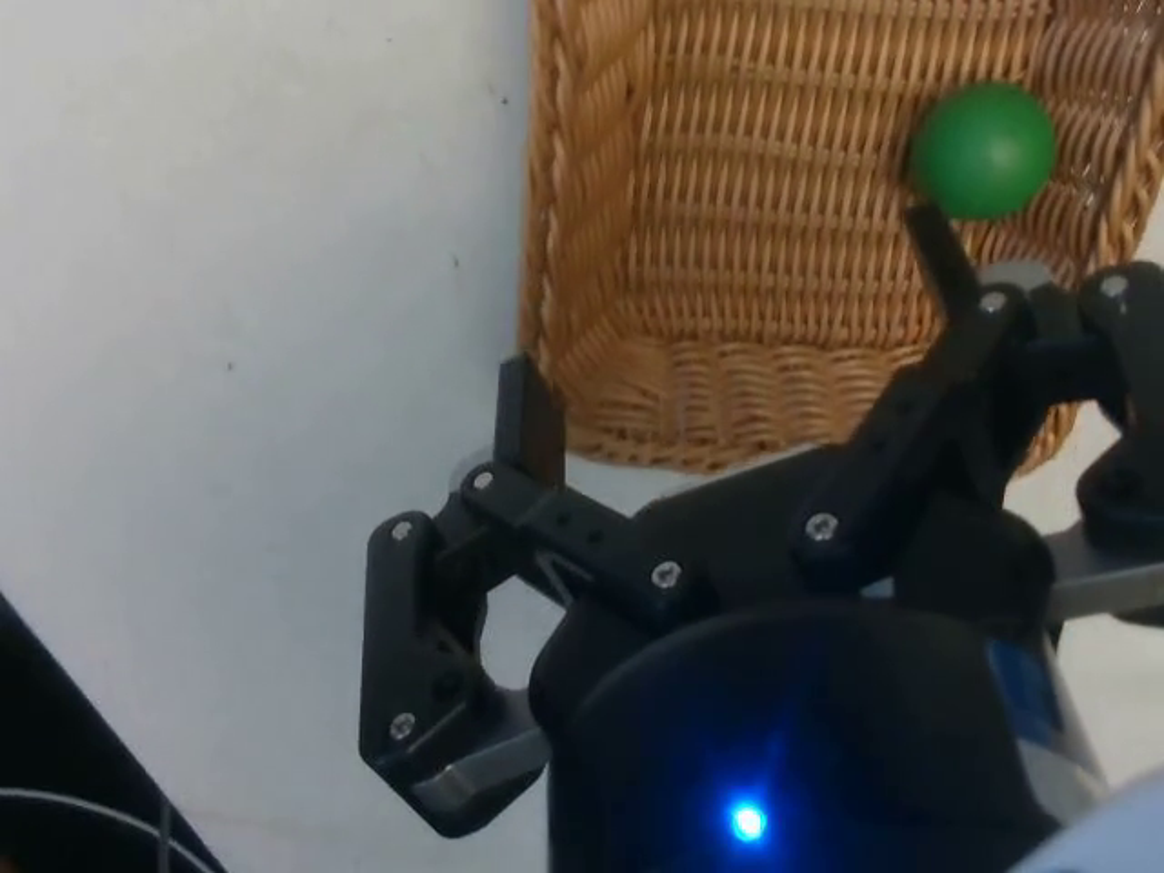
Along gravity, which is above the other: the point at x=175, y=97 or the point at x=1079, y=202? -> point at x=1079, y=202
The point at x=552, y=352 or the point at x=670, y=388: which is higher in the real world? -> point at x=552, y=352
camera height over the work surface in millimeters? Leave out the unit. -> 387
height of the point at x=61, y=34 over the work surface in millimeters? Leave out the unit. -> 0
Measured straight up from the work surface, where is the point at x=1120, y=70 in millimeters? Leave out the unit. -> 44
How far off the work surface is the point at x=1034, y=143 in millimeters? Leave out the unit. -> 42
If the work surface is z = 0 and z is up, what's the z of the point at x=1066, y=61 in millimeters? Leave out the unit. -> 20
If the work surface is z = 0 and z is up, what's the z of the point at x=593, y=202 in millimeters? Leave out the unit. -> 37
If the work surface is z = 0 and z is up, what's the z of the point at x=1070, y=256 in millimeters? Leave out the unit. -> 44
